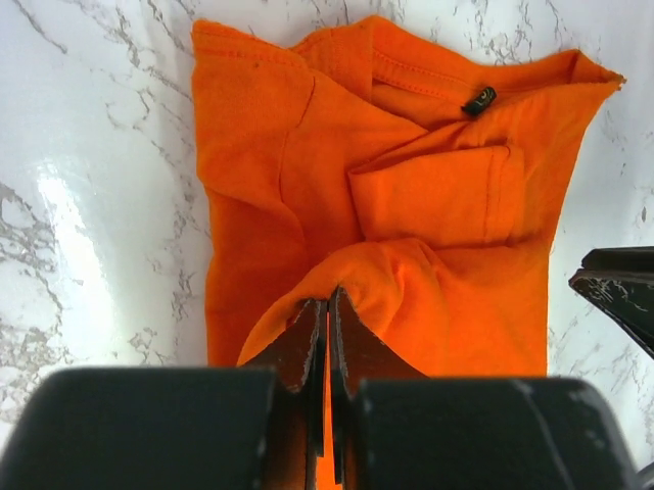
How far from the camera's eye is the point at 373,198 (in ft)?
0.614

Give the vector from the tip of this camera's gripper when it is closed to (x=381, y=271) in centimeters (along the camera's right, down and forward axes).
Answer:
(2.2, -0.9, 1.5)

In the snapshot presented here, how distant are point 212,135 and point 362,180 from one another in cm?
6.7

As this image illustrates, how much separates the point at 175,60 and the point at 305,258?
96 millimetres

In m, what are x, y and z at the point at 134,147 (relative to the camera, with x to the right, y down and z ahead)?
(-0.078, -0.039, 0.157)

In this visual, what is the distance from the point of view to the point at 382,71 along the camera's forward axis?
180 millimetres

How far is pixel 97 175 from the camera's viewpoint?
15.5cm

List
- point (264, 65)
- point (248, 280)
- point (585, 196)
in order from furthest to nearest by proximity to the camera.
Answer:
point (585, 196) → point (248, 280) → point (264, 65)

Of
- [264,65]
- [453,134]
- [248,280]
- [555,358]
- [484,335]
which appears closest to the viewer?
[264,65]

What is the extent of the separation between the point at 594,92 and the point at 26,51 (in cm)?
26.0

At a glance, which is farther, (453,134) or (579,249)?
(579,249)

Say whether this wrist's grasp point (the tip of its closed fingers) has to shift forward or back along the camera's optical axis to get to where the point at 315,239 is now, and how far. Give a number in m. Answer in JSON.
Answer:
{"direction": "forward", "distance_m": 0.038}

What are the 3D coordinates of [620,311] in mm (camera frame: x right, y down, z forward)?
(155, 35, 213)

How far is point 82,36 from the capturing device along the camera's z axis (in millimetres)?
139

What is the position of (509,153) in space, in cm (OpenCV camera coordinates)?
(9.1, -4.8, 20.5)

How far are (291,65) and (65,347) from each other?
154 millimetres

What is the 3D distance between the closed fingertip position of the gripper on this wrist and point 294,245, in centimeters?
4.1

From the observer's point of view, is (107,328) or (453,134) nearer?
(107,328)

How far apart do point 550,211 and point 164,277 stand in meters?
0.219

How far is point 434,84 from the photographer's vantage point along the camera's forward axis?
0.623 ft

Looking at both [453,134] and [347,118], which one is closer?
[347,118]

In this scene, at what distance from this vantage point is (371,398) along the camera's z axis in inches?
1.28

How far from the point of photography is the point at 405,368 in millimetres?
79

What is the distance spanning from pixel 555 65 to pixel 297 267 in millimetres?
180

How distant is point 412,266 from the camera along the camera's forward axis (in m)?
0.178

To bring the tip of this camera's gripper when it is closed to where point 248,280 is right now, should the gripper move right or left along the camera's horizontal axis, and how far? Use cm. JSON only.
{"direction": "left", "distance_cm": 3.6}

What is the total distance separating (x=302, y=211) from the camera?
0.183m
